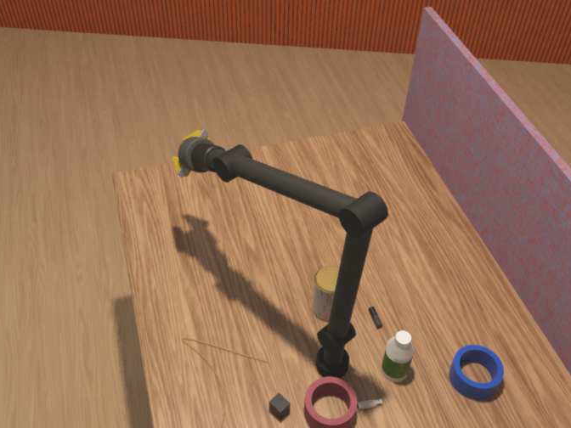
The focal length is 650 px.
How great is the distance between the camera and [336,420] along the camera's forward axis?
1.234 metres

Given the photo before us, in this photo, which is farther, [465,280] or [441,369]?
[465,280]

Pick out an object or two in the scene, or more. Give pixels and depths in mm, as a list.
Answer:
- plug [369, 403]: 1297 mm
- block [279, 406]: 1263 mm

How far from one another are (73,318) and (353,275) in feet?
5.415

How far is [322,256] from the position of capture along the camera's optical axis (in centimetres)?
157.0

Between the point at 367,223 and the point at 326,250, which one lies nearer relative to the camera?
the point at 367,223

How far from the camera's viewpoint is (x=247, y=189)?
5.639 feet

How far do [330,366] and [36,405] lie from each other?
1325 millimetres

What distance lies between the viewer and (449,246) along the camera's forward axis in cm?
159.9

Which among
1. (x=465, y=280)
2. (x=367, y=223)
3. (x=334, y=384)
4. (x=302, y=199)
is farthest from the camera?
(x=465, y=280)

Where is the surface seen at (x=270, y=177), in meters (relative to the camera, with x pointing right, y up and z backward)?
(-0.025, 0.062, -1.116)

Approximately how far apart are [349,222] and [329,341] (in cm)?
35.0

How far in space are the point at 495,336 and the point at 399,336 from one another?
0.282 metres

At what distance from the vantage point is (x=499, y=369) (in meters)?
1.316

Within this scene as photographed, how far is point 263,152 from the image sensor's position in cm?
182.1

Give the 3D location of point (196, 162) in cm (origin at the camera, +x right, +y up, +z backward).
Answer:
(-17.6, 10.2, -128.9)

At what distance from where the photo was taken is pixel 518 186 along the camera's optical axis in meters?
1.415

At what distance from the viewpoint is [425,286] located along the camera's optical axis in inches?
59.62
